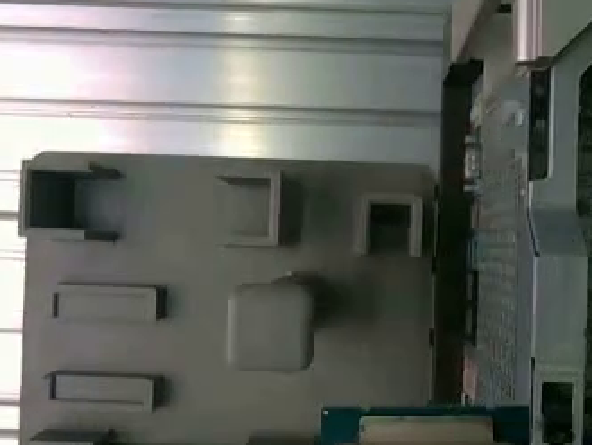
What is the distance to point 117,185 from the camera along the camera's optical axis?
396 mm

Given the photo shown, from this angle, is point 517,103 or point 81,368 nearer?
point 517,103

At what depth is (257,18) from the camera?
1.304 feet

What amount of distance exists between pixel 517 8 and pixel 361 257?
18.3cm

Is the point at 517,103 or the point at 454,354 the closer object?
the point at 517,103

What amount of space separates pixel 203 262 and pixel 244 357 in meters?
0.148

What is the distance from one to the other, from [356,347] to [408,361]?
2.9 centimetres

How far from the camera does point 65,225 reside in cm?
39.0

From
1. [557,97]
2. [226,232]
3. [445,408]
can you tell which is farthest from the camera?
[226,232]

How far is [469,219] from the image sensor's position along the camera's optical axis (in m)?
0.359

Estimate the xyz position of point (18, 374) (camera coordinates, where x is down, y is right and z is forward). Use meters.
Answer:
(0.083, -0.150, 0.404)

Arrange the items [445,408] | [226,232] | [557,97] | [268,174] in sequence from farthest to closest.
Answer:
[226,232]
[268,174]
[557,97]
[445,408]

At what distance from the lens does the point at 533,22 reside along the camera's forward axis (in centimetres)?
22.1

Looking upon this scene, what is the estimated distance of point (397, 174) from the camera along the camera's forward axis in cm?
38.2

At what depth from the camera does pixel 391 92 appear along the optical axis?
388 mm

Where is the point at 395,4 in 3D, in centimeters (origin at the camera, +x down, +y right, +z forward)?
(-12.0, 5.5, 38.9)

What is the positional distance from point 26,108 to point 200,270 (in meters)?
0.132

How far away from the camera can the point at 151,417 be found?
1.279 ft

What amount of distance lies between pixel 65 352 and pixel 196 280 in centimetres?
7.9

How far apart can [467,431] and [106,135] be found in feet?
0.999

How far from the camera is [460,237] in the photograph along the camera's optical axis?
36.5 cm

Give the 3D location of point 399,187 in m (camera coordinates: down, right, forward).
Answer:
(-0.019, 0.056, 0.381)

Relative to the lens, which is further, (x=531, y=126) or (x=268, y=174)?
(x=268, y=174)
